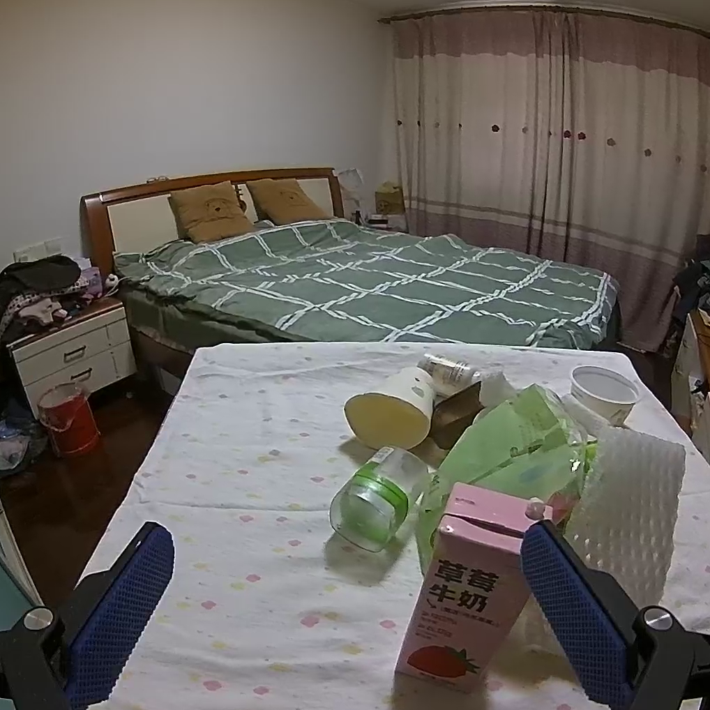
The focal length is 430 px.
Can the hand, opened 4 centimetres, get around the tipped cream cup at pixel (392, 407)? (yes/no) No
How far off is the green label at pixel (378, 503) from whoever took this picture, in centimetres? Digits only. 29.3
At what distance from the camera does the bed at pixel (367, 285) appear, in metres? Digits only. 1.586
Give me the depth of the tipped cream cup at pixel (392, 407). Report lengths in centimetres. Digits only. 39.4
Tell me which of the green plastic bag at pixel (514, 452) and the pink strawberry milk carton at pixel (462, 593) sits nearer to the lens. pink strawberry milk carton
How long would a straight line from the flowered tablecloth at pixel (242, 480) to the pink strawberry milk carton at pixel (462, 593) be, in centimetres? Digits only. 25.2
